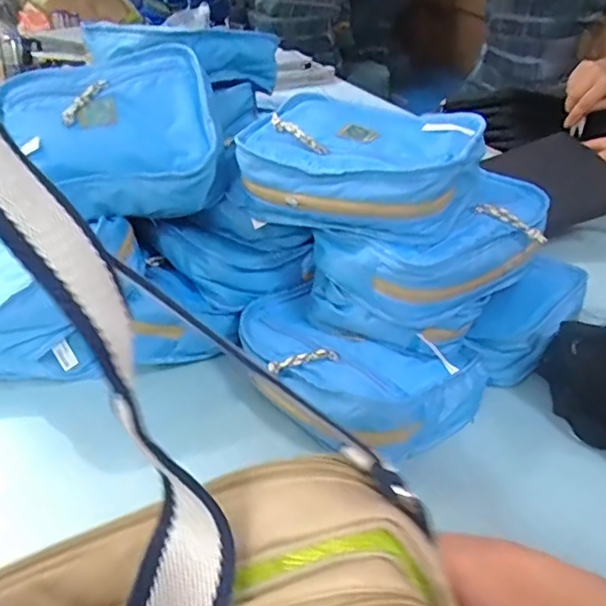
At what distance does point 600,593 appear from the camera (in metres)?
0.30

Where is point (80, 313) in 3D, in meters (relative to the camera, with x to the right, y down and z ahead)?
(-0.062, 0.003, 0.159)

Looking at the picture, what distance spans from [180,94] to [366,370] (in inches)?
12.96

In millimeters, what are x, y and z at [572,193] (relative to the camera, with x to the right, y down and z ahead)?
(477, -194, 1003)

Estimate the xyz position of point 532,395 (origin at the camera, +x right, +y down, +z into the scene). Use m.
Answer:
(0.228, 0.092, 0.565)

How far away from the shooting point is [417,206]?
479 millimetres

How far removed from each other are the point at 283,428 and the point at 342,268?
0.524ft

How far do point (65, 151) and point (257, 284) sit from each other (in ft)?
0.73

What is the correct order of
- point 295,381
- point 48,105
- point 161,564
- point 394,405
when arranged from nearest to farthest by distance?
point 161,564 → point 394,405 → point 295,381 → point 48,105

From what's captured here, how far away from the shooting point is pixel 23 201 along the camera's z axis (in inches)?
6.38

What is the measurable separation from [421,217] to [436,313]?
93 mm

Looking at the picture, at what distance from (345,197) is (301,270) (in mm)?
133

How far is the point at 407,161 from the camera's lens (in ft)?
1.63

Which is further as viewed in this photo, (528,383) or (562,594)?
(528,383)

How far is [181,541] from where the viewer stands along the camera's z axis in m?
0.20

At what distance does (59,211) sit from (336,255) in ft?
1.26

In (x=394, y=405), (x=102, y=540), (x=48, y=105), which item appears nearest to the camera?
(x=102, y=540)

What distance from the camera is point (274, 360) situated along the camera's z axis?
0.53 m

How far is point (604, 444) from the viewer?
0.50m

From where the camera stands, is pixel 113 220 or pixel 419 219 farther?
pixel 113 220

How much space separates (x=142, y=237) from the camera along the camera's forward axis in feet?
2.14

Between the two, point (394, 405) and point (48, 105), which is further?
point (48, 105)

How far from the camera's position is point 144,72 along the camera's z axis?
0.58 metres
